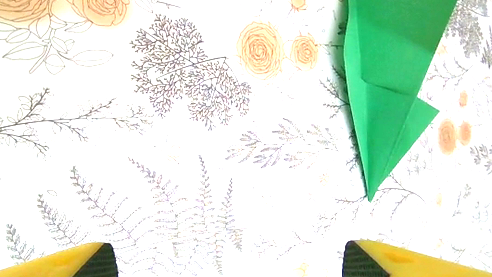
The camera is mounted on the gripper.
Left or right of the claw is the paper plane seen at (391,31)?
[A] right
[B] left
[A]
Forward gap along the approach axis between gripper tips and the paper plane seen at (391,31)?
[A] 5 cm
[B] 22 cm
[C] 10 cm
[B]
